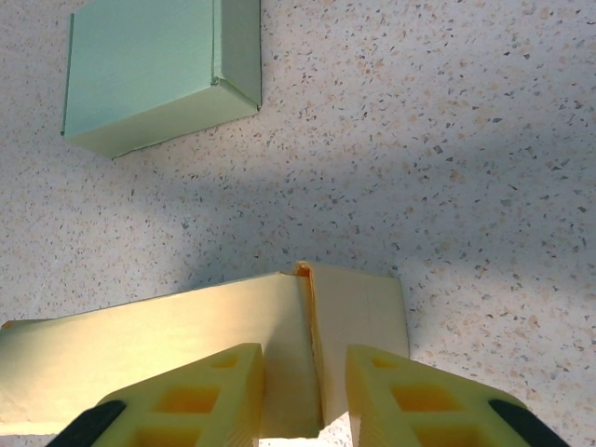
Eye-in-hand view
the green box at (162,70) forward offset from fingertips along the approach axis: 6.7 inches
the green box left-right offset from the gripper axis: 3.3 inches left
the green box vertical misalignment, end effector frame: 2.4 inches up
